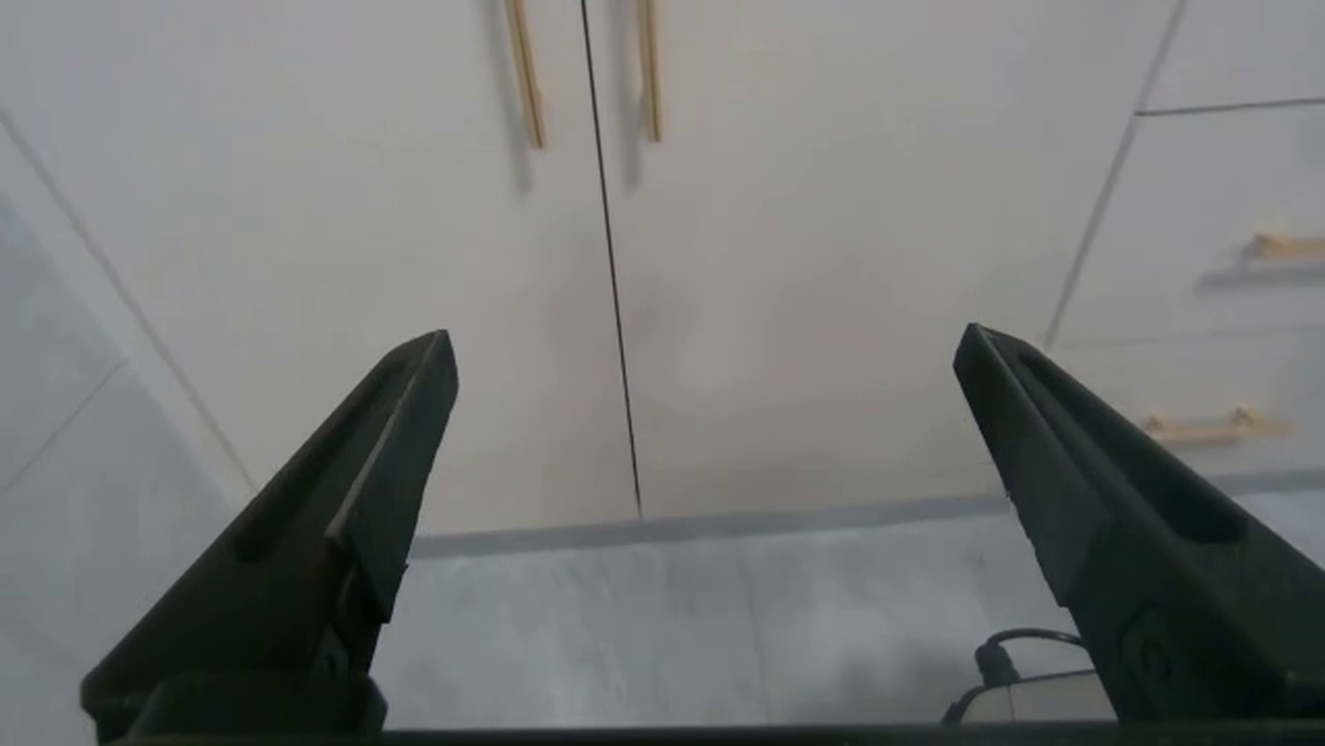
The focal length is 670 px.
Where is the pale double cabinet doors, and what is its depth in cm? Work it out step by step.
Position in the image: (829, 249)
Edges: (108, 267), (1069, 267)
Apparent size = 1069 − 108 = 961 px
Actual size ≈ 80.4 cm
Distance from the camera = focal length × actual size / apparent size = 670 × 80.4 / 961 = 56.1 cm
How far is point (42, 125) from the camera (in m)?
0.439
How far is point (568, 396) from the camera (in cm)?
64.8
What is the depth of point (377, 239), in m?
0.519
